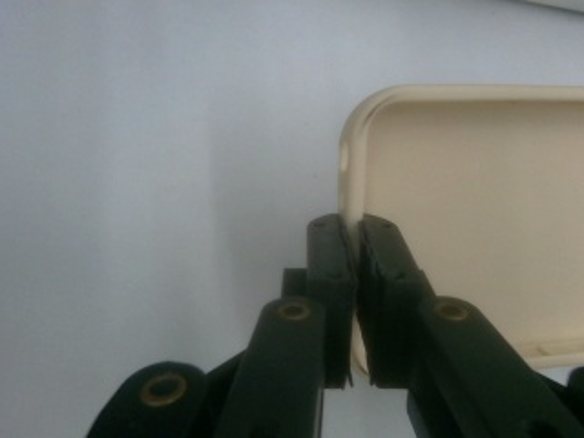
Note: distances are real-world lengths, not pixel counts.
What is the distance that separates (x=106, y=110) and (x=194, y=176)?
1.78 inches

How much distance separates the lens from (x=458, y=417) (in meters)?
0.053

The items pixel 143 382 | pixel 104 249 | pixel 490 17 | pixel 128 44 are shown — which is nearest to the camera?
pixel 143 382

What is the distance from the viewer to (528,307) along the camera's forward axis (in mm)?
157

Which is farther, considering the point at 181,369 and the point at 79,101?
the point at 79,101

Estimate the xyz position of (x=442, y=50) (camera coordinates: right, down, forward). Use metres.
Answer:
(0.085, -0.095, 0.219)

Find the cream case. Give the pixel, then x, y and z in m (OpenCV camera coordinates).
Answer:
(517, 208), at (0.087, -0.004, 0.148)

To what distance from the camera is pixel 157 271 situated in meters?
0.161

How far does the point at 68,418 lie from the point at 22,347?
0.030 metres

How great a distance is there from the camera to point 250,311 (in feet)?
0.541

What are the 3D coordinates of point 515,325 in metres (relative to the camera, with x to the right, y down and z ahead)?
(0.092, 0.044, 0.157)

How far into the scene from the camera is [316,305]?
0.073m

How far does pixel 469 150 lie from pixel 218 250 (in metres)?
0.106

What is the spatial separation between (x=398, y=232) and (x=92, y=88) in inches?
5.70

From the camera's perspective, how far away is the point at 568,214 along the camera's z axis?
6.05 inches

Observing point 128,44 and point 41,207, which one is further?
point 128,44

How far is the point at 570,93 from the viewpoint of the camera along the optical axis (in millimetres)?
125

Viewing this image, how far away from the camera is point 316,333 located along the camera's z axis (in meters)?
0.066
